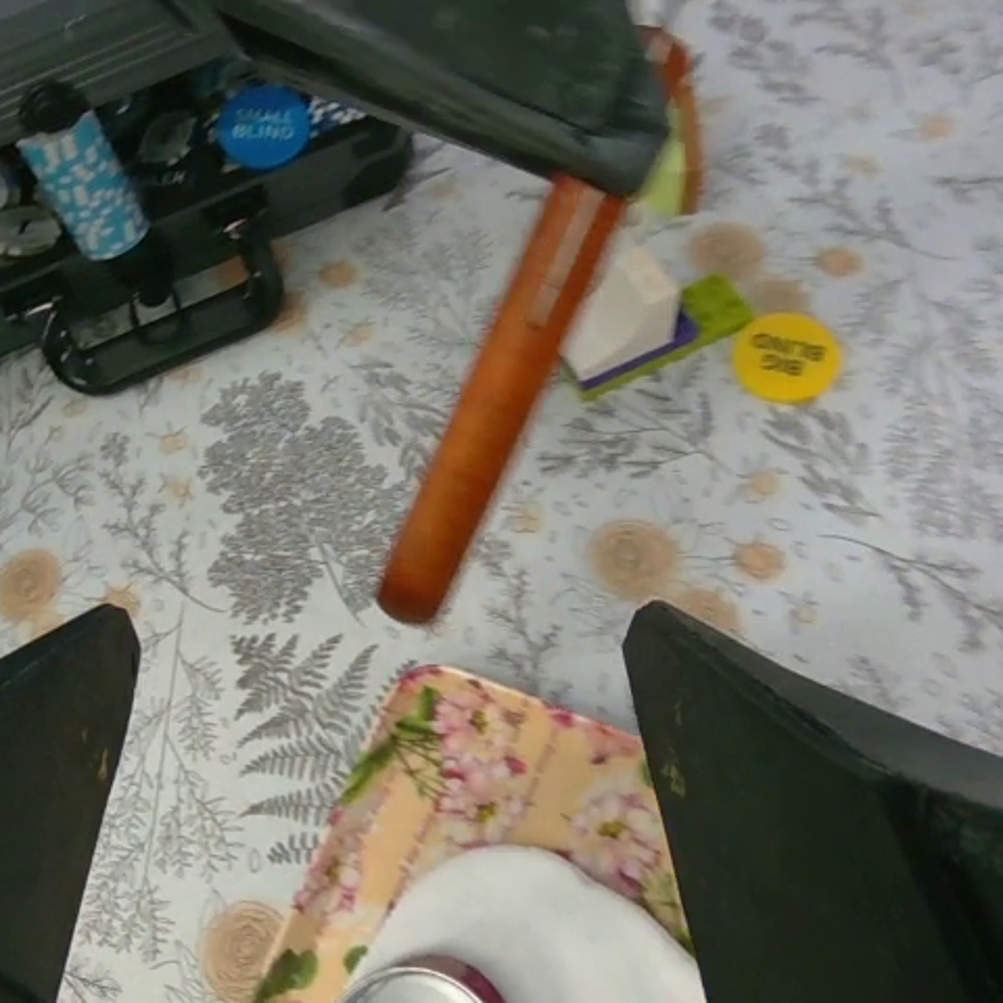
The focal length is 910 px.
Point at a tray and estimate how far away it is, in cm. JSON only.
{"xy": [483, 767], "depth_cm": 38.3}
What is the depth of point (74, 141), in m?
0.430
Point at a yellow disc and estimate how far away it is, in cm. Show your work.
Position in the image: (784, 345)
Edge pixels: (734, 358), (841, 358)
Size in pixels = 841 - 734 = 107 px
Actual size ≈ 4.9 cm
Depth = focal length × actual size / size in pixels = 910 × 4.9 / 107 = 41.7 cm
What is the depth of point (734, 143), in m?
0.506
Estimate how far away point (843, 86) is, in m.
0.509
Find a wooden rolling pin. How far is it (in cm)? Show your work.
Position in the image: (581, 214)
Edge pixels: (400, 619), (591, 189)
Size in pixels = √((591 - 400)² + (619 - 189)²) = 471 px
Actual size ≈ 8.4 cm
Depth = focal length × actual size / size in pixels = 910 × 8.4 / 471 = 16.2 cm
